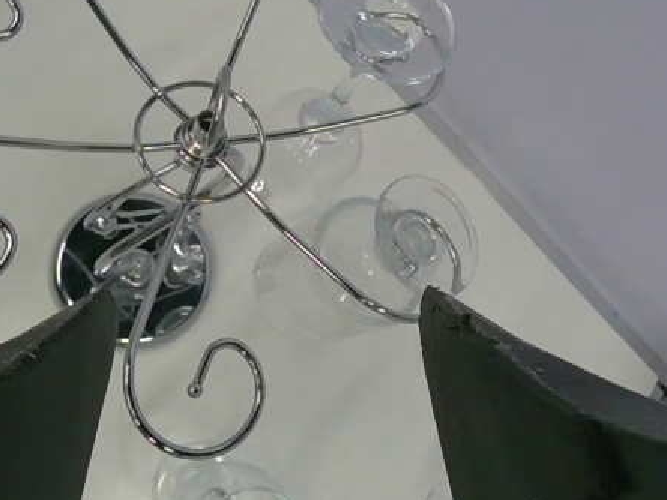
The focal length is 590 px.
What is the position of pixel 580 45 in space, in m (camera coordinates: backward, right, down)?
(-0.551, 0.227, -0.188)

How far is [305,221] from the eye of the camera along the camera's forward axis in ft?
2.002

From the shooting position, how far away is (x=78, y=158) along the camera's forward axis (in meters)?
0.533

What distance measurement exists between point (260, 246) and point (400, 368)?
0.191 metres

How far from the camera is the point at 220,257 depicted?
0.567 m

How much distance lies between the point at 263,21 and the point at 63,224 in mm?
313

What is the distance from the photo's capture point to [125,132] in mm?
555

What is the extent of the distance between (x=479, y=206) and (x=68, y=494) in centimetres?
64.1

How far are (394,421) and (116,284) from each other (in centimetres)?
30.4

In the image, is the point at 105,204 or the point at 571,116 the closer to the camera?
the point at 105,204

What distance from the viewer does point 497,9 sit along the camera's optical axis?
574 millimetres

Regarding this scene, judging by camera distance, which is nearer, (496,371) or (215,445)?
(496,371)

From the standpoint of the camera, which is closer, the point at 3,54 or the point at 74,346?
the point at 74,346

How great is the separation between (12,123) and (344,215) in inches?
13.29

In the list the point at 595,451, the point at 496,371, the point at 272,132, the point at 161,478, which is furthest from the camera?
the point at 272,132

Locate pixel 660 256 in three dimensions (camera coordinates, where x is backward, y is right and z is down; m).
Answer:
(-0.666, 0.353, 0.006)

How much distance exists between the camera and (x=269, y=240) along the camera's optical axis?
0.590m

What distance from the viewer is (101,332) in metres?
0.132

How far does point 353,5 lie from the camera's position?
0.915 feet

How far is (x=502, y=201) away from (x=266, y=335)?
0.336m

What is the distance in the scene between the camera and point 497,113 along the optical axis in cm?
66.5

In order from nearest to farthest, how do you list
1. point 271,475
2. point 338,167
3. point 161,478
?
1. point 161,478
2. point 271,475
3. point 338,167

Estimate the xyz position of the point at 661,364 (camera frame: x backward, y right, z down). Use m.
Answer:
(-0.772, 0.408, 0.141)
